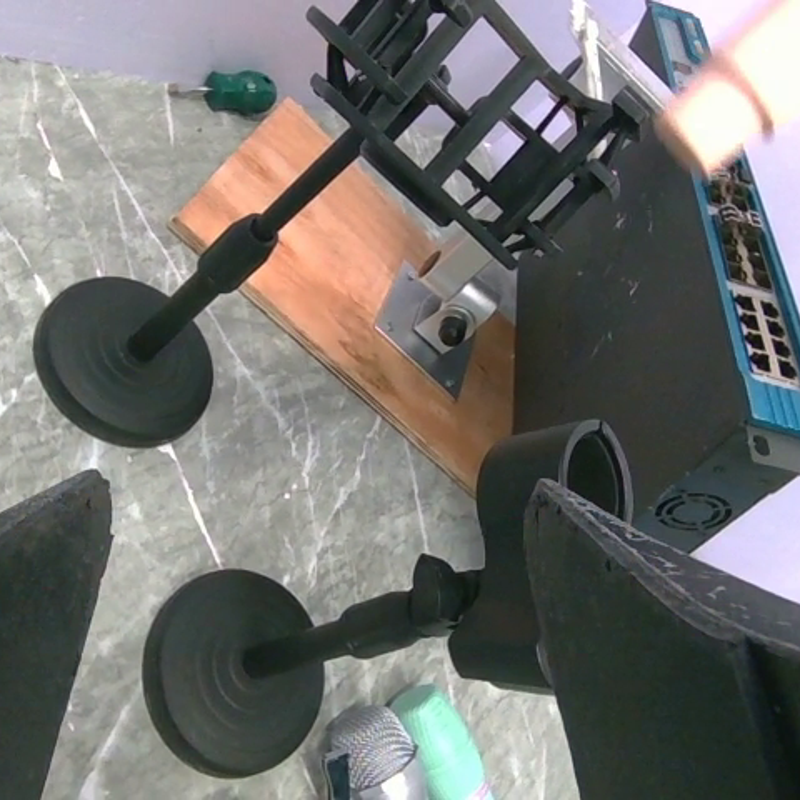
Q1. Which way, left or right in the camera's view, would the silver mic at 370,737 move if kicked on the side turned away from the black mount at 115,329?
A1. left

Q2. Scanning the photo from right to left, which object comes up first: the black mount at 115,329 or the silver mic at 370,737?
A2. the silver mic

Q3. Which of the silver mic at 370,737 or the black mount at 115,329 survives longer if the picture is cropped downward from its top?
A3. the silver mic

